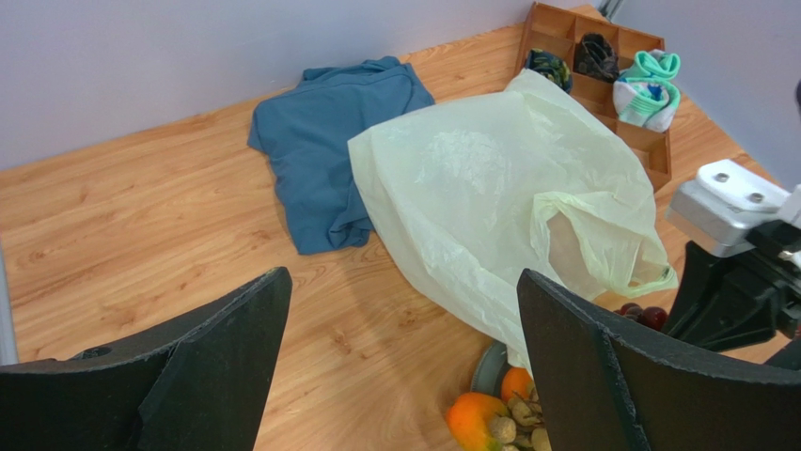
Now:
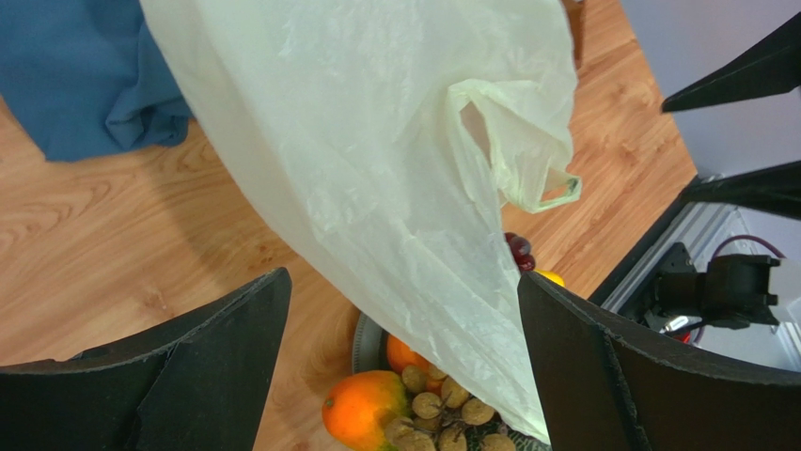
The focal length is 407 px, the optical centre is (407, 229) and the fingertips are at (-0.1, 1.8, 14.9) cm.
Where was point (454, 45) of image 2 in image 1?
[535, 171]
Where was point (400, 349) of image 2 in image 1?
[507, 386]
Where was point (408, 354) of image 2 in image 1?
[513, 388]
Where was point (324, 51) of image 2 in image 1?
[441, 179]
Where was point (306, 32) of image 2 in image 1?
[430, 170]
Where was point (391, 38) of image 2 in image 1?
[486, 170]
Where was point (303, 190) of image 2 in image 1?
[419, 244]
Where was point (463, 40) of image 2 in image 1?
[543, 168]
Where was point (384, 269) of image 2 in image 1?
[464, 285]
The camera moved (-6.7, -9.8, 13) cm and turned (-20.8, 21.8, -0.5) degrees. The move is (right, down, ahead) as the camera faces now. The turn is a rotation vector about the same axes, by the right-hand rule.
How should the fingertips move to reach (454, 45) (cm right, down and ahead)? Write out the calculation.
In image 1: (535, 171)
Lens distortion: small
Without the rotation = (535, 171) rotated by (20.8, -21.8, 0.5) degrees = (381, 10)
Shift in x = 381 - 454 = -73 px
Pixels from centre = 381 - 407 = -26 px
Depth = (focal length · move right - pixels from centre · move ahead) / shift = (407 · (-6.7) - (-26) · 13) / (-73) = (-2726.9 - (-338)) / (-73) = -2388.9 / (-73) = 32.7 cm
Right of the camera = (x - centre x) · depth / focal length = (454 - 407) · 32.7 / 407 = 3.8 cm
Down from the camera = (y - centre y) · depth / focal length = (45 - 229) · 32.7 / 407 = -14.8 cm
Offset = (right, down, depth) - fingertips = (3.8, -14.8, 32.7) - (-0.1, 1.8, 14.9) = (3.9, -16.6, 17.8) cm
Between the fingers? no
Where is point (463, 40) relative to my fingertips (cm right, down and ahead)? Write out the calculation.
In image 1: (543, 168)
Lens distortion: small
Without the rotation = (543, 168) rotated by (20.8, -21.8, 0.5) degrees = (390, 8)
Shift in x = 390 - 463 = -73 px
Pixels from centre = 390 - 407 = -17 px
Depth = (focal length · move right - pixels from centre · move ahead) / shift = (407 · (-6.7) - (-17) · 13) / (-73) = (-2726.9 - (-221)) / (-73) = -2505.9 / (-73) = 34.3 cm
Right of the camera = (x - centre x) · depth / focal length = (463 - 407) · 34.3 / 407 = 4.7 cm
Down from the camera = (y - centre y) · depth / focal length = (40 - 229) · 34.3 / 407 = -15.9 cm
Offset = (right, down, depth) - fingertips = (4.7, -15.9, 34.3) - (-0.1, 1.8, 14.9) = (4.8, -17.7, 19.4) cm
Between the fingers? no
